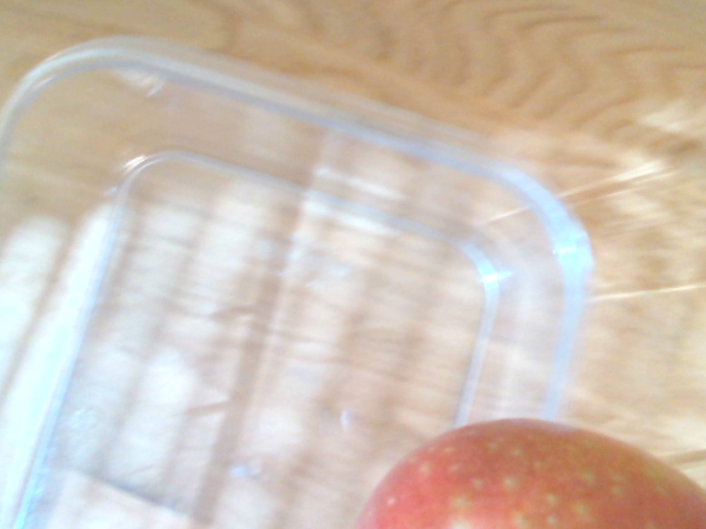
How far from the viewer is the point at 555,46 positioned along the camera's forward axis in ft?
1.157

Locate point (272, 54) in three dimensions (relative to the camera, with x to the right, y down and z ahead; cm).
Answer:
(-3.4, -9.0, 35.5)

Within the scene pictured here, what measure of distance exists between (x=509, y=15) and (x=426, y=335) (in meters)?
0.140

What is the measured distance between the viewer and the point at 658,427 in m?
0.337

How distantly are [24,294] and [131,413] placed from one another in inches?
2.66

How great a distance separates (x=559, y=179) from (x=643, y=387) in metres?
0.090

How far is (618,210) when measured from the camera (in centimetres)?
34.6

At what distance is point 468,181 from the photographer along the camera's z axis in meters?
0.349

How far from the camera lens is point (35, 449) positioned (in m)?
0.343

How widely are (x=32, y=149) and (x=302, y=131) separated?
11.5 centimetres

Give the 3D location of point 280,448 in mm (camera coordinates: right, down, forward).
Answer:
(-29, 75, 340)

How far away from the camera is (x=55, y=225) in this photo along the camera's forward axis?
352 millimetres

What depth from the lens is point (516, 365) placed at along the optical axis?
343mm

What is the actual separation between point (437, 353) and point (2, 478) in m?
0.184

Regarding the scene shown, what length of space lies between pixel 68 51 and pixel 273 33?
88 millimetres

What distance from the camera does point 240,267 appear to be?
1.142 feet

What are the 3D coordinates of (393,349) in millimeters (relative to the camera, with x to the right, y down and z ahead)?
(17, 35, 344)

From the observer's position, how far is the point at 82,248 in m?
0.351
